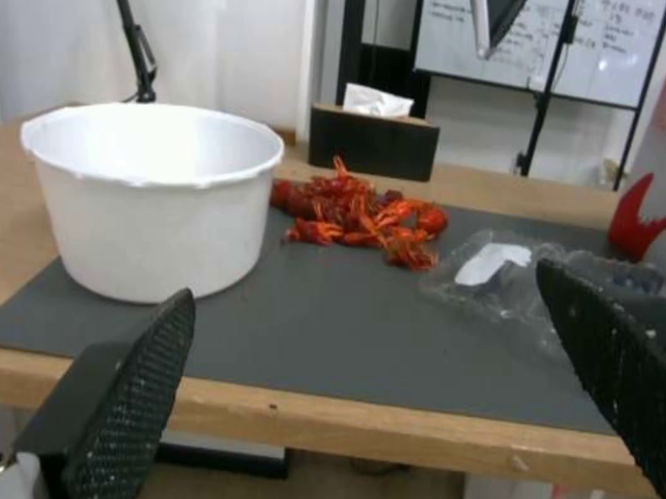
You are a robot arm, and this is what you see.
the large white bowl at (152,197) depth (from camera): 29.5 centimeters
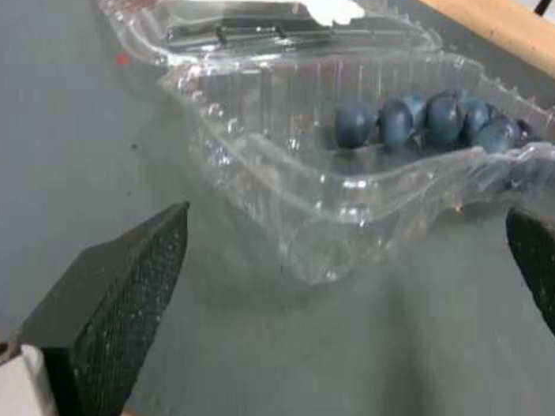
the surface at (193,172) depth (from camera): 15.5 centimeters
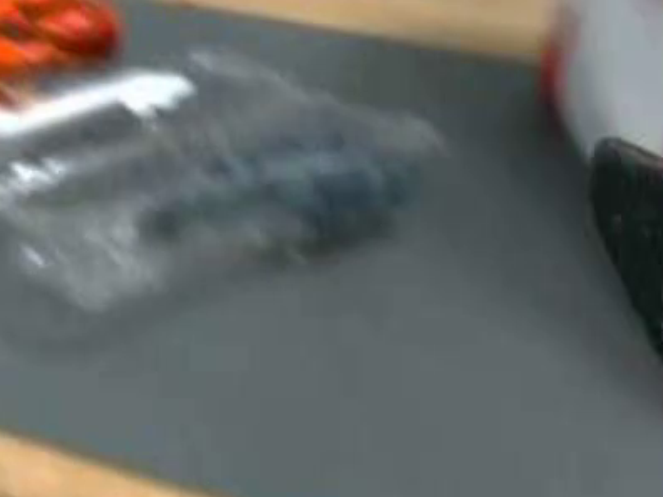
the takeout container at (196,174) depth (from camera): 42.9 centimeters
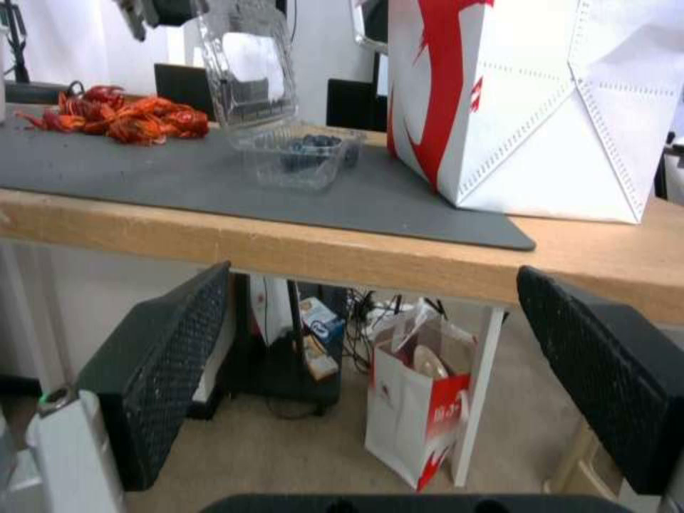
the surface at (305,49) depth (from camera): 277.8 centimeters
